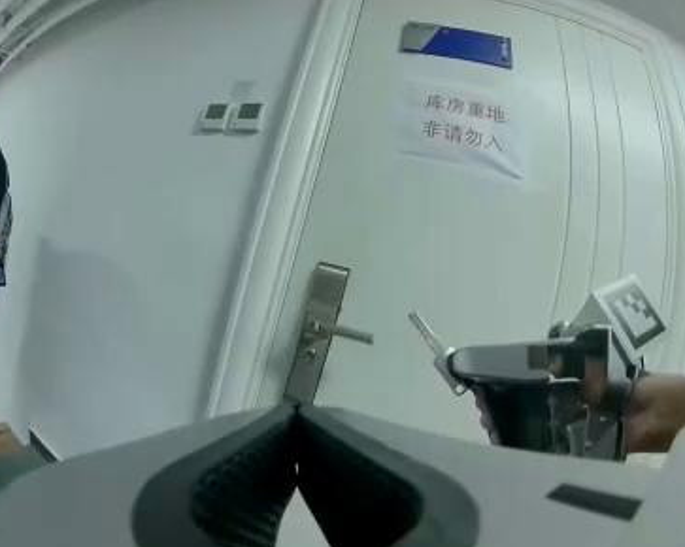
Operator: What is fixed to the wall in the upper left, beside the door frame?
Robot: It is a pair of small white wall-mounted control panels with dark screens.
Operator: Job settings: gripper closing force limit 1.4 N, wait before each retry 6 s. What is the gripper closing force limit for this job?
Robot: 1.4 N
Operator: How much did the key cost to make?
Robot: Can't tell from the photo.
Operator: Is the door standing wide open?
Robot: No, the door is closed.
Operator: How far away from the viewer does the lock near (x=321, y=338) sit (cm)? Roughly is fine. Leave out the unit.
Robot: 62
